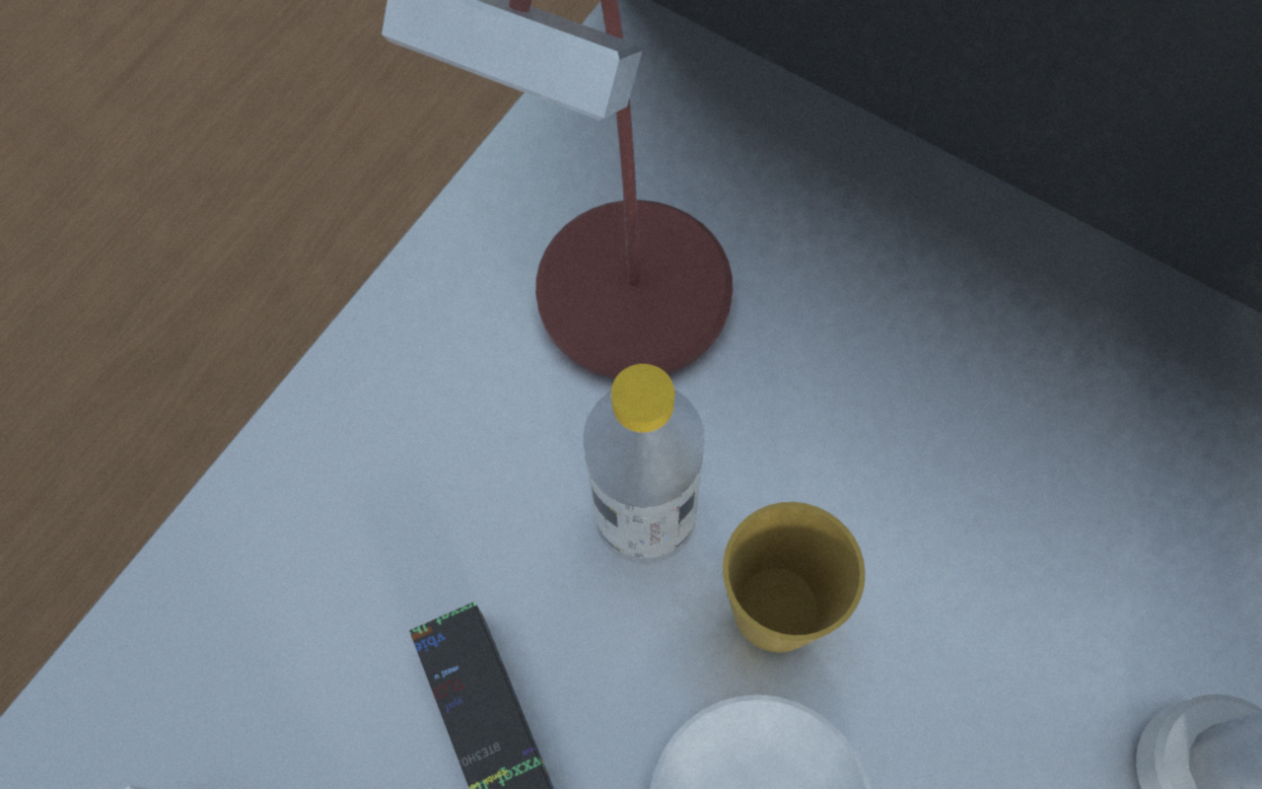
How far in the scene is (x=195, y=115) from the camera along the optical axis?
1.649 meters

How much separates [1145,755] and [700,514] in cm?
28.5

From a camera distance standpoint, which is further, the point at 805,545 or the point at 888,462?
the point at 888,462

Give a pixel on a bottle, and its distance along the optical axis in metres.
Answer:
(644, 466), 0.585 metres

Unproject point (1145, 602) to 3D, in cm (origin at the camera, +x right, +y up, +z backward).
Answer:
(30.9, -12.5, -71.1)

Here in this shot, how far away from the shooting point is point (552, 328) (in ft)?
2.529

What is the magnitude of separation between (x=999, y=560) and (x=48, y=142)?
1447mm

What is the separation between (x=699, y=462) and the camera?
1.991 ft

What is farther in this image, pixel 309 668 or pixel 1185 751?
pixel 309 668

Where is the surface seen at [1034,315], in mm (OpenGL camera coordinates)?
(268, 53, -786)

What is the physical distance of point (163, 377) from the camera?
149.5 centimetres

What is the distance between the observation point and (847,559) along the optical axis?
64.5 centimetres

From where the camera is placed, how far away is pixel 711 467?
2.456 ft

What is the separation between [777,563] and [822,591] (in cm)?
3.3

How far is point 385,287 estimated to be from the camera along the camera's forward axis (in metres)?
0.803

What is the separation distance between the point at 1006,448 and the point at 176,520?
52.4 centimetres

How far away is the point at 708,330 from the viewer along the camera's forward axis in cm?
76.6

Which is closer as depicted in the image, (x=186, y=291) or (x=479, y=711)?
(x=479, y=711)
